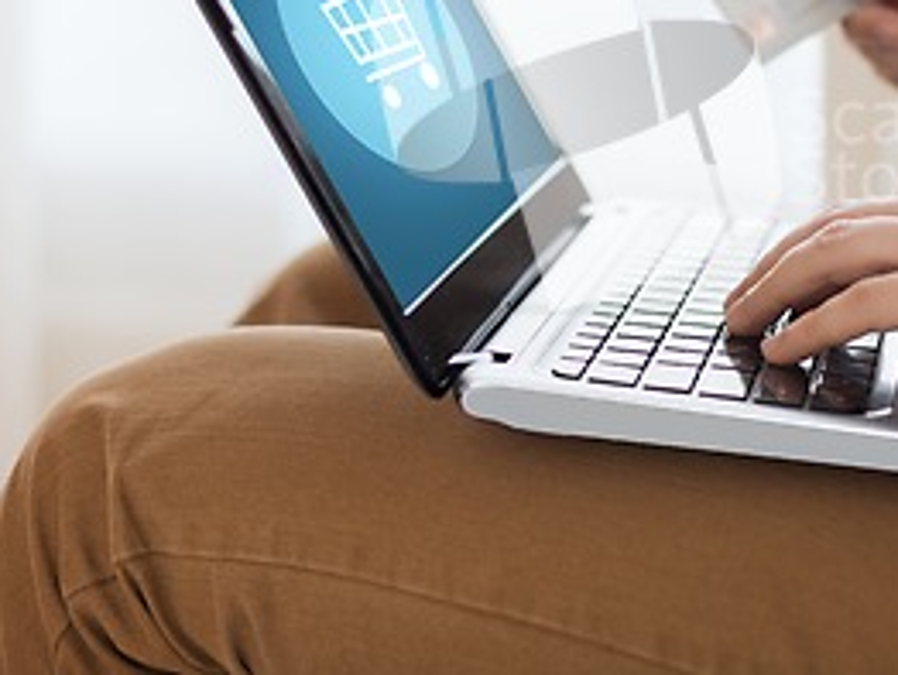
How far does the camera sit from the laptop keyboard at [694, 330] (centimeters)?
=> 119.4 centimeters
